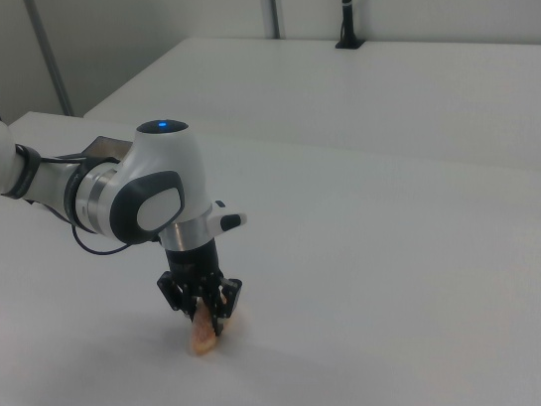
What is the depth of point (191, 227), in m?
0.83
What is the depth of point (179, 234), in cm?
82.8
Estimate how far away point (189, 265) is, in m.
0.86
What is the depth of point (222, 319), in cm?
93.6
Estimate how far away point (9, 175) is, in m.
0.61
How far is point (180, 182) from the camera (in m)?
0.79
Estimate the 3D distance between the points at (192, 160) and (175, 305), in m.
0.27
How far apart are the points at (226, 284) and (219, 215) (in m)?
0.11
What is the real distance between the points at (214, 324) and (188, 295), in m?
0.07
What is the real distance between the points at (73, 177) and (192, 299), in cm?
28.1
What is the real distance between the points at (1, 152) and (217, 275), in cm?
41.3
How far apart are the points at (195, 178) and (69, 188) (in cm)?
16.3
